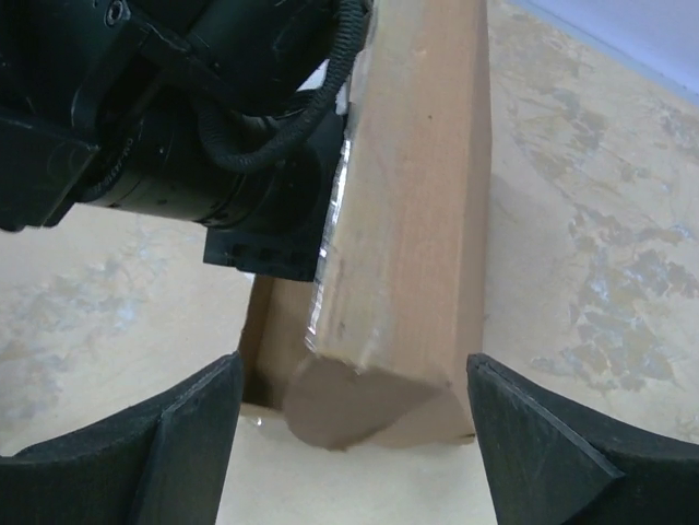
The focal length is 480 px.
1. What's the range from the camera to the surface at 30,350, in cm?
Around 43.6cm.
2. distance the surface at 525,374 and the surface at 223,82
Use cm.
Around 34.1cm.
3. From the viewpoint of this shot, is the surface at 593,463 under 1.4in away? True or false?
False.
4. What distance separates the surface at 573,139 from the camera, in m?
Around 0.480m.
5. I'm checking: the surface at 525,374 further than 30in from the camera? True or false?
False.
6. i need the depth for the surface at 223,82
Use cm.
Around 14.9cm.
